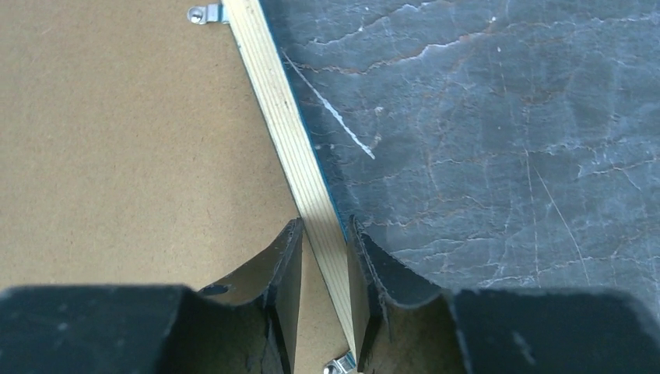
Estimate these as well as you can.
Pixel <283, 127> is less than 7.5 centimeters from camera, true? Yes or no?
No.
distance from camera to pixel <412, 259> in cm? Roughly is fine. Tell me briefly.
In camera coordinates, pixel <412, 259> has a depth of 17 centimeters.
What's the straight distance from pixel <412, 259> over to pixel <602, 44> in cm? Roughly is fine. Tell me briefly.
Pixel <602, 44> lies at a distance from pixel <412, 259> of about 14 centimeters.
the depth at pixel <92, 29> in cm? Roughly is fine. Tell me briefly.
Pixel <92, 29> appears at a camera distance of 15 centimeters.
